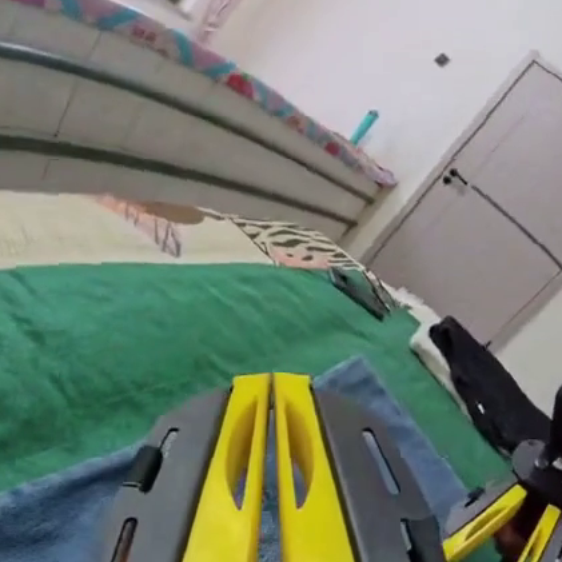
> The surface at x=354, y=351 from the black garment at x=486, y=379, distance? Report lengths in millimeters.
roughly 544mm
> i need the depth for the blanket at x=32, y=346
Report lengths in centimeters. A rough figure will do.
roughly 33cm
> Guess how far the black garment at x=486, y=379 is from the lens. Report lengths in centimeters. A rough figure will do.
roughly 104cm
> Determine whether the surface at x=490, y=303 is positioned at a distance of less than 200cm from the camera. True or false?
false
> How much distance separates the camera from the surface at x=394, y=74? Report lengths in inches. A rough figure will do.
roughly 123in
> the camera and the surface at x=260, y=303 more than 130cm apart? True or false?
false
